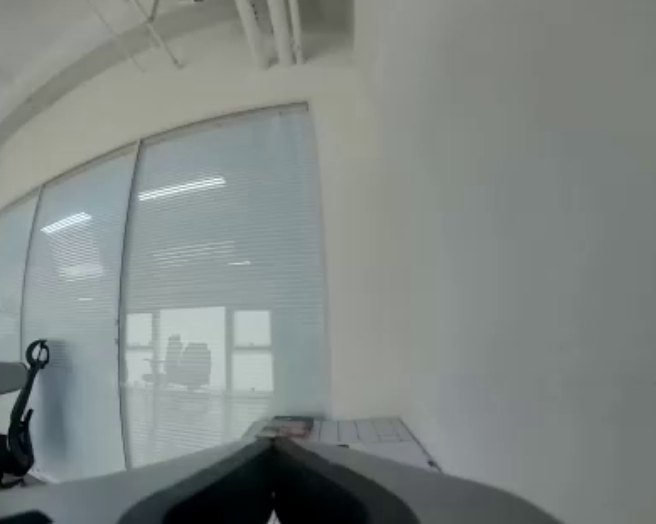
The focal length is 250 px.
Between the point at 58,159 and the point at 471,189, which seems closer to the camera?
the point at 471,189

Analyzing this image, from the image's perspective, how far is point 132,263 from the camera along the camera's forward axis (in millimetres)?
1107

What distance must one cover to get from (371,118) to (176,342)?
1.483 metres

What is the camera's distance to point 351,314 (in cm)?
103.1

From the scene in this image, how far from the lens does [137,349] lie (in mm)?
980

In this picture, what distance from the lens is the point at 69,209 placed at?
1210 millimetres

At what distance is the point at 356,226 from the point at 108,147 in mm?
1700

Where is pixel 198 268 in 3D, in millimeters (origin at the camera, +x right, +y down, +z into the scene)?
(-604, 15, 1102)

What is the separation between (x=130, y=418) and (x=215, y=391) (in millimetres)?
535

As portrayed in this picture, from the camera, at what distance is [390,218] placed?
45.17 inches

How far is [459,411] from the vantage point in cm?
49.8

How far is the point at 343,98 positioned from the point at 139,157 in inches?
48.48

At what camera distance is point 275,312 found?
105.3 cm

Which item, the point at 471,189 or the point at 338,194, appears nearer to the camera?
the point at 471,189

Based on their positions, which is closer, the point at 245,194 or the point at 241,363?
the point at 241,363

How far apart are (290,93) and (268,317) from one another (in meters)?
1.250

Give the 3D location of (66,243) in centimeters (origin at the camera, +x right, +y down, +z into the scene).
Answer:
(-163.9, -21.6, 114.1)

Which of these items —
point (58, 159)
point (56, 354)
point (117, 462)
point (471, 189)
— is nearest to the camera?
point (471, 189)

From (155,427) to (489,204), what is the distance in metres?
1.483

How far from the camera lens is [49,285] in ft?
3.476

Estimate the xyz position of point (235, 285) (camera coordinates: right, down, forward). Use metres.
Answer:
(-0.411, 0.097, 1.082)

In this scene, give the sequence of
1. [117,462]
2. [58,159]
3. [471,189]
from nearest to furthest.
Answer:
1. [471,189]
2. [117,462]
3. [58,159]

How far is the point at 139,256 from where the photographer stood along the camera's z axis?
43.94 inches
